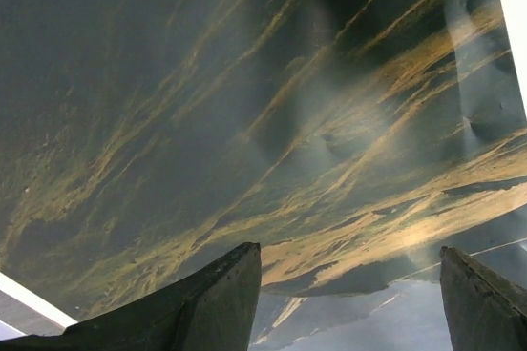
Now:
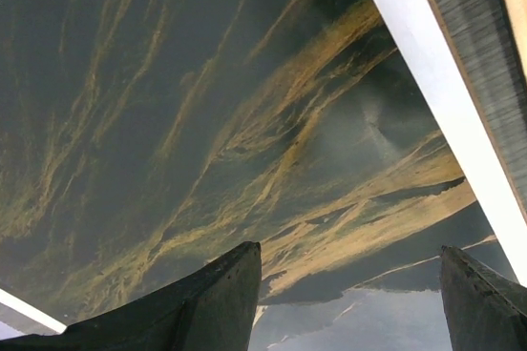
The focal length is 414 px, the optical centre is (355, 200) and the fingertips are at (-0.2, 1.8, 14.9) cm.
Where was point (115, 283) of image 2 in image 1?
[147, 273]
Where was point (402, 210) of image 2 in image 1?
[470, 203]
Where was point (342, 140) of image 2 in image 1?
[433, 133]
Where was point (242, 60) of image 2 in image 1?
[357, 49]
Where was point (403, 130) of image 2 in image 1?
[493, 127]
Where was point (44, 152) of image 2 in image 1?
[112, 129]
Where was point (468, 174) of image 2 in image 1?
out of view
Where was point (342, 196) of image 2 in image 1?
[416, 187]
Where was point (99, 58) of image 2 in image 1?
[208, 36]
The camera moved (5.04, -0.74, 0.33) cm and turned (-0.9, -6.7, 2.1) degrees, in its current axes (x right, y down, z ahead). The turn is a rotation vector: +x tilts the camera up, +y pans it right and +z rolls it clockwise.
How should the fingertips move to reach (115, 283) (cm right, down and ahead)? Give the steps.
In image 1: (147, 273)
Lens distortion: small
Corrected for the turn = (147, 273) rotated by (0.9, 6.7, -2.1) degrees = (207, 269)
Disparity in x = 207 - 115 = 92 px
Pixels from centre = 207 - 355 = -148 px
Depth = (focal length × move right - pixels from centre × move ahead) / disparity = (414 × 5.04 - (-148) × 0.33) / 92 = (2086.56 - (-48.84)) / 92 = 2135.4 / 92 = 23.2 cm
Right of the camera ≈ -13.5 cm
Down from the camera ≈ 4.8 cm
Offset = (right, down, depth) - fingertips = (-13.5, 4.8, 23.2) - (-0.2, 1.8, 14.9) = (-13.3, 3.0, 8.3) cm
Between the fingers? no
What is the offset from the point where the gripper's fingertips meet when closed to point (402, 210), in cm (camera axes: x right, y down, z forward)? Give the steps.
In image 1: (470, 203)
Lens distortion: small
Corrected for the turn = (470, 203) rotated by (0.9, 6.7, -2.1) degrees = (524, 191)
Disparity in x = 524 - 402 = 122 px
Pixels from centre = 524 - 355 = 169 px
Depth = (focal length × move right - pixels from centre × move ahead) / disparity = (414 × 5.04 - 169 × 0.33) / 122 = (2086.56 - 55.77) / 122 = 2030.79 / 122 = 16.6 cm
Right of the camera = (x - centre x) × depth / focal length = (402 - 355) × 16.6 / 414 = 1.9 cm
Down from the camera = (y - centre y) × depth / focal length = (210 - 200) × 16.6 / 414 = 0.4 cm
Offset = (right, down, depth) - fingertips = (1.9, 0.4, 16.6) - (-0.2, 1.8, 14.9) = (2.1, -1.4, 1.7) cm
Between the fingers? no
